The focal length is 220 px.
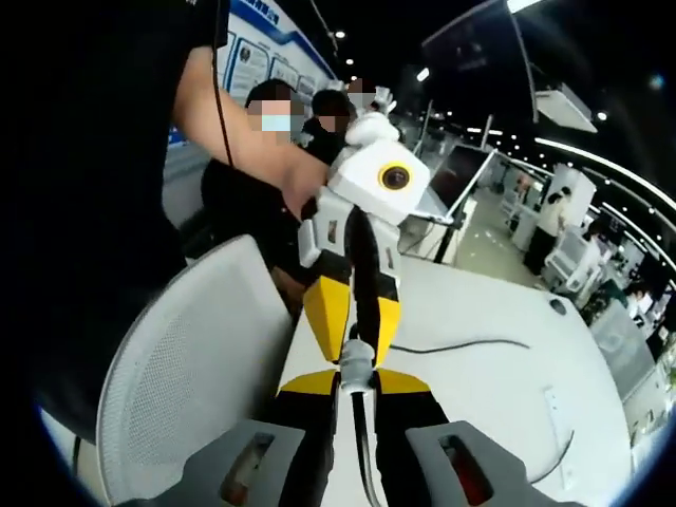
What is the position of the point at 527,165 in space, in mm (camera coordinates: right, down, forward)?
(4091, -2231, 3505)

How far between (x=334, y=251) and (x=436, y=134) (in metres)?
5.313

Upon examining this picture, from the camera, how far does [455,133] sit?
392.0 cm

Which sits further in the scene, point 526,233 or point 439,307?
point 526,233

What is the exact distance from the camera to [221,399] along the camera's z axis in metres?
0.230

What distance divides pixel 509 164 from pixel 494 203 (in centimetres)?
107.2

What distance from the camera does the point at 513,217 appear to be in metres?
3.437

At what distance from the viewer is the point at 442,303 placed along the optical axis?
0.522m

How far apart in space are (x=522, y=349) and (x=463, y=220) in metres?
0.482

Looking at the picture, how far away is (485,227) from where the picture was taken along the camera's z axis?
11.398ft

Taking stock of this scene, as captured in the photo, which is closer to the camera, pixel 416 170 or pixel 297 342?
pixel 416 170

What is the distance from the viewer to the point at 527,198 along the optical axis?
3441 mm

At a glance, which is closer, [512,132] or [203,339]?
[203,339]

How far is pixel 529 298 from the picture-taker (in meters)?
0.629

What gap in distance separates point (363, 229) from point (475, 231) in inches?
144.87

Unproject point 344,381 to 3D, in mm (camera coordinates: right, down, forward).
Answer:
(-2, 61, 104)

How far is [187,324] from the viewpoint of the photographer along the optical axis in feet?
0.730
